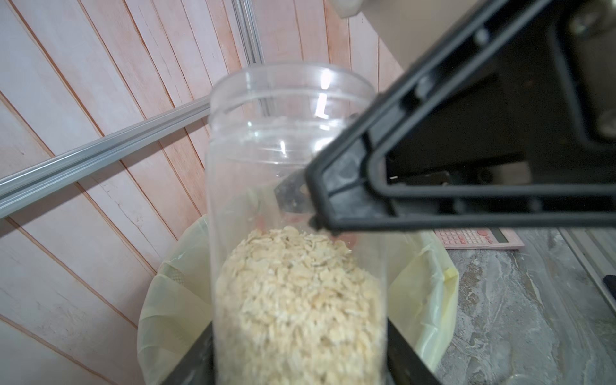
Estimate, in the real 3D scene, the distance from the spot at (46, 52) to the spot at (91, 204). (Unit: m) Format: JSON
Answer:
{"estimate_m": 0.193}
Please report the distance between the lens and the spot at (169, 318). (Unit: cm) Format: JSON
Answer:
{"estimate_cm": 18.7}
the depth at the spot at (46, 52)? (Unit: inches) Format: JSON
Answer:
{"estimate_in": 11.1}
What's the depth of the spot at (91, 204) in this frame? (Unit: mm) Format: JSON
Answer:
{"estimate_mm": 327}
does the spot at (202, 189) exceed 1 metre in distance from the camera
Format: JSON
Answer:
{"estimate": false}
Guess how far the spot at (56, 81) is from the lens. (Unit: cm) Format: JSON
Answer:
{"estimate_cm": 29.0}
